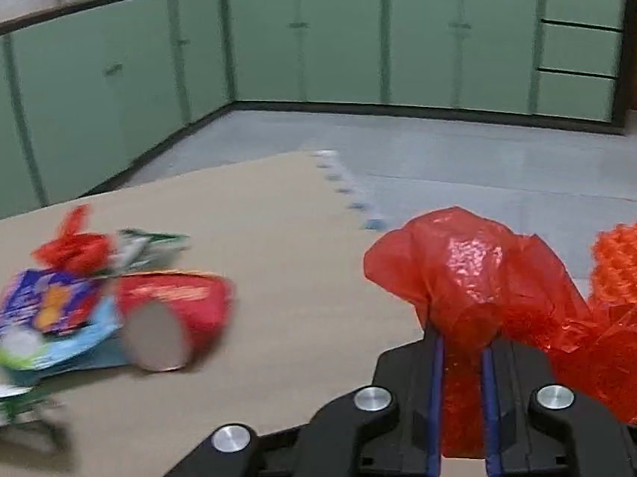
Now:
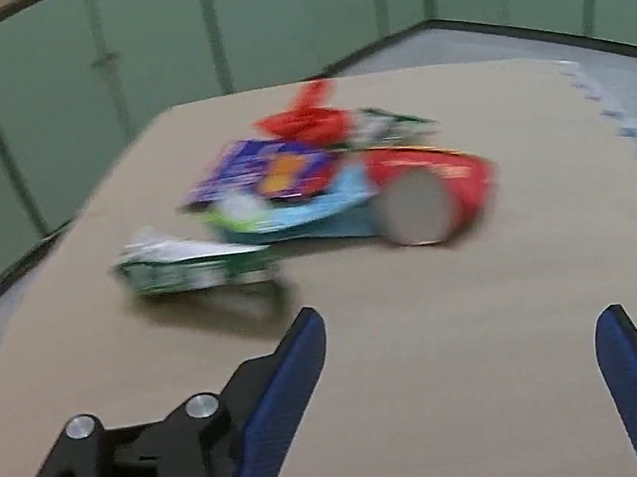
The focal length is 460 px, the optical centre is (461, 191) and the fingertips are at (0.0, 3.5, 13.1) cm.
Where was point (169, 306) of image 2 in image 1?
out of view
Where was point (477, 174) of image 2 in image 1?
[218, 292]
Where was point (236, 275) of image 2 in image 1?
[15, 416]
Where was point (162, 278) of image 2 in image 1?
out of view
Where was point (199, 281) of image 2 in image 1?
out of view
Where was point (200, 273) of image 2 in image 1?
out of view
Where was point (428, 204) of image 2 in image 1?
[166, 332]
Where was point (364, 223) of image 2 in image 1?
[119, 353]
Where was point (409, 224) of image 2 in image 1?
[152, 353]
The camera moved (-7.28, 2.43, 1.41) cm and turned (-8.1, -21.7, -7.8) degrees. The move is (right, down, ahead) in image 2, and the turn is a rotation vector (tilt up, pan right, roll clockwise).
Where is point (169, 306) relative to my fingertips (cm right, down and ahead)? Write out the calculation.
In image 1: out of view, so can't triangulate
Estimated depth ≈ 25.1 cm
Right of the camera ≈ -19.2 cm
Down from the camera ≈ 7.6 cm
Offset = (right, down, depth) − fingertips = (-19.2, 7.6, 25.1) − (0.0, 3.5, 13.1) = (-19.2, 4.1, 12.0) cm
Is that point where the fingertips would close? no
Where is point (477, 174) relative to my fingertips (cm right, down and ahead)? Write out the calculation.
In image 1: (218, 292)
Lens distortion: too large to triangulate
Estimated depth ≈ 32.8 cm
Right of the camera = (x − centre x) × depth ÷ focal length = (477 − 461) × 32.8 ÷ 460 = 1.1 cm
Down from the camera = (y − centre y) × depth ÷ focal length = (174 − 191) × 32.8 ÷ 460 = -1.2 cm
Offset = (right, down, depth) − fingertips = (1.1, -1.2, 32.8) − (0.0, 3.5, 13.1) = (1.1, -4.7, 19.7) cm
Is that point where the fingertips would close? no
